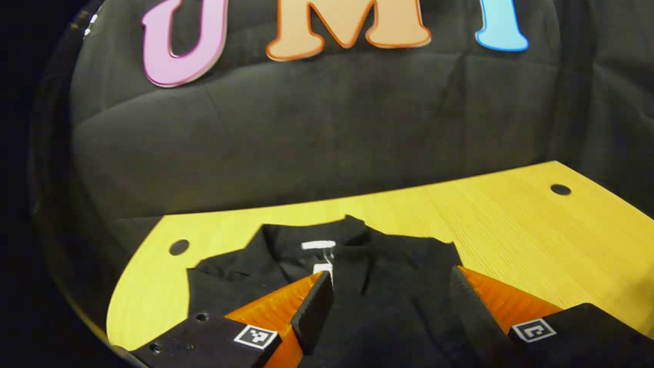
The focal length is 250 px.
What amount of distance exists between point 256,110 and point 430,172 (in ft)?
1.38

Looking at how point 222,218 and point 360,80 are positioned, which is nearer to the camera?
point 360,80

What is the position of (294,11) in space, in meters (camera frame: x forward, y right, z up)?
(0.349, -0.090, 0.363)

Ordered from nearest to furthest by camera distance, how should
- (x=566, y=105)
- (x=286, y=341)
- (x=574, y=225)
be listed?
(x=286, y=341), (x=574, y=225), (x=566, y=105)

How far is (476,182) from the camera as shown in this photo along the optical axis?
0.47 metres

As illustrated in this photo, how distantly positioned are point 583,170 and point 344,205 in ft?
2.15

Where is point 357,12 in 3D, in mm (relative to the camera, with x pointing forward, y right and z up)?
(346, 32, 362)

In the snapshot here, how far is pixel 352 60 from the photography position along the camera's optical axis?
0.40m

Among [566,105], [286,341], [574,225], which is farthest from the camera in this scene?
[566,105]

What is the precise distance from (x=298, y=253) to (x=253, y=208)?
23.4 centimetres

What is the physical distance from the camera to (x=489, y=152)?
0.47 meters

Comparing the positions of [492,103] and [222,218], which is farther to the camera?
[222,218]

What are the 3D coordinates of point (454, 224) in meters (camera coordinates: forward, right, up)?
(0.364, 0.212, -0.082)

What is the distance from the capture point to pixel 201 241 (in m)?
0.44

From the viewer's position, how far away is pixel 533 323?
0.05 metres

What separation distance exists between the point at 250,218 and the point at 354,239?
0.27 meters

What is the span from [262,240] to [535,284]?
40.5cm

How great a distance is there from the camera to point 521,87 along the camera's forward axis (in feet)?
1.20

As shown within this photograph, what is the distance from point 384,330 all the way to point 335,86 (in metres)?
0.45

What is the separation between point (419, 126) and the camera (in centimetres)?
46.9

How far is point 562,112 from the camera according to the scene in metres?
0.36

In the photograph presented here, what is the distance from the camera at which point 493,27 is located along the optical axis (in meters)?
0.32

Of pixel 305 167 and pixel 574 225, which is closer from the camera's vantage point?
pixel 574 225
